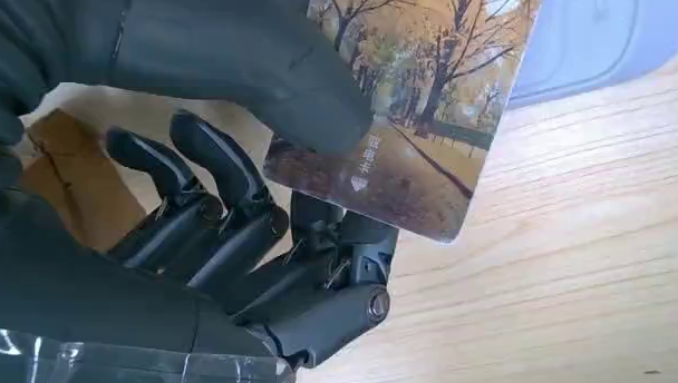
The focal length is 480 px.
In this photo, of point (447, 380) and point (151, 113), the more distant one is point (447, 380).
The range from the camera to point (638, 223) is 191 mm.
From where the picture was taken, point (70, 161) is about 175 mm away.
In this image, the depth of point (573, 30) is roughly 140 mm.
The distance between the lens and point (603, 187) is 183 mm.
As far as I can tell, point (654, 301) is 216 mm from the camera.
